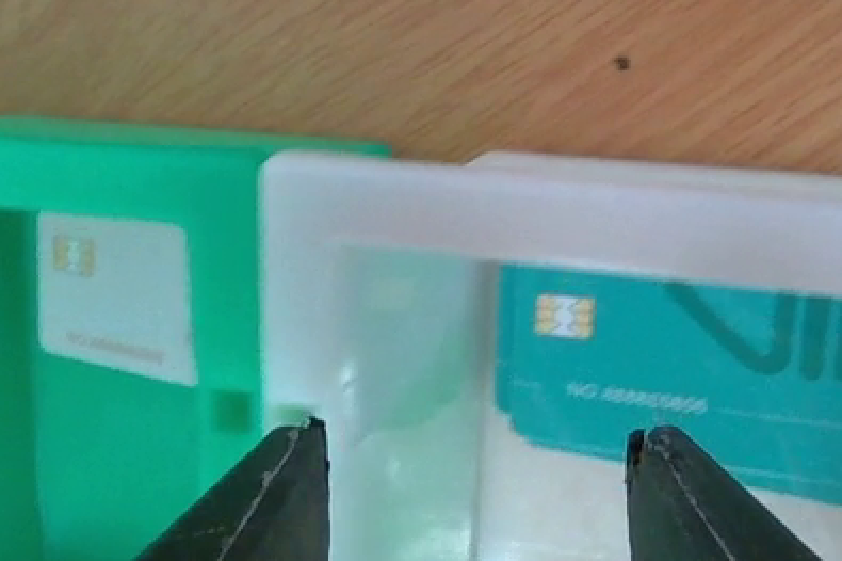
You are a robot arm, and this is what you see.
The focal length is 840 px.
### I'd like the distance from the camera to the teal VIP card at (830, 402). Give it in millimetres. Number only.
156

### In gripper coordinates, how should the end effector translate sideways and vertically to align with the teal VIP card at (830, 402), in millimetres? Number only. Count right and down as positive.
[66, 35]

